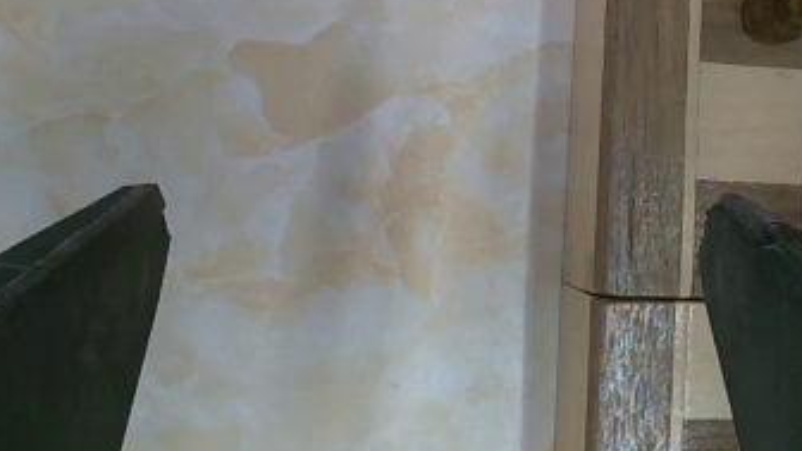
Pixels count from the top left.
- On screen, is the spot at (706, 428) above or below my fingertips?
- below
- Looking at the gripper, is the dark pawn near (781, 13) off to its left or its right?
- right
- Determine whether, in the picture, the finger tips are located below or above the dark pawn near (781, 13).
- below
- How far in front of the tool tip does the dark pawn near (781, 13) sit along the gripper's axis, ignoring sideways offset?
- 7.9 centimetres
